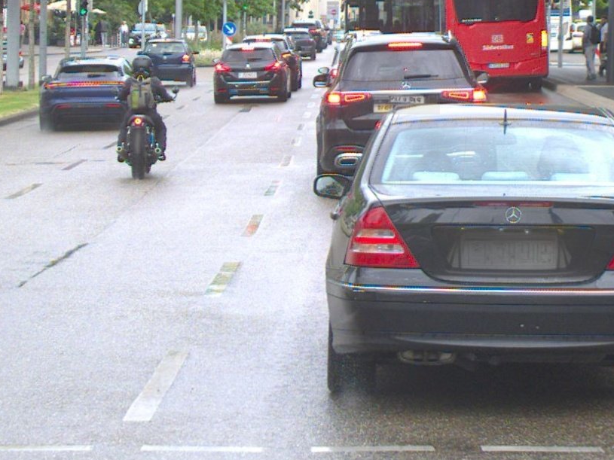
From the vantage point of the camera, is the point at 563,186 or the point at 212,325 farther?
the point at 212,325

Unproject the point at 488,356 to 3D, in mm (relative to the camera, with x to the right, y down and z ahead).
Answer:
(781, 540, 11145)

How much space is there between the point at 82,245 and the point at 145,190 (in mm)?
7676

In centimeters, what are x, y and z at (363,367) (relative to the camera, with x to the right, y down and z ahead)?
(26, 62, 1169)

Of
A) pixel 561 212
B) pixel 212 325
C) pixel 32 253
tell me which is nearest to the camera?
pixel 561 212

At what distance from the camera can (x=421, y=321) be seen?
1110cm

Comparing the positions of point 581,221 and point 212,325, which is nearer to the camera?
point 581,221

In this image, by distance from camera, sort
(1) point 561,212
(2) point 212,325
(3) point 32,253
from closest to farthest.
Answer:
(1) point 561,212, (2) point 212,325, (3) point 32,253

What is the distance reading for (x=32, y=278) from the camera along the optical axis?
60.4 ft

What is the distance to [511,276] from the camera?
11.1m

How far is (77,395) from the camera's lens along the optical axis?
12.0 meters

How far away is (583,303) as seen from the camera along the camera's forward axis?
1106 cm

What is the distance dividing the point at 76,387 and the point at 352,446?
226cm

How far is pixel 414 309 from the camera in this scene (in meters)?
11.1

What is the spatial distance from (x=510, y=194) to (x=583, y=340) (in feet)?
2.30

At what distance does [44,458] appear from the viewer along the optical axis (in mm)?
10199

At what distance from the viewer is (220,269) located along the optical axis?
19.0m

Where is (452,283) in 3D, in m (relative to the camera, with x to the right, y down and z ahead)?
(0.63, 0.23, 11.13)

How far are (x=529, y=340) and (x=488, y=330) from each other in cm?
19

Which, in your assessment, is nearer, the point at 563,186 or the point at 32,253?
the point at 563,186

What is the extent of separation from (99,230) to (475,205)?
1258 cm

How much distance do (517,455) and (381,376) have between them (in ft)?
4.90

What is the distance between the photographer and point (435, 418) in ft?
37.6
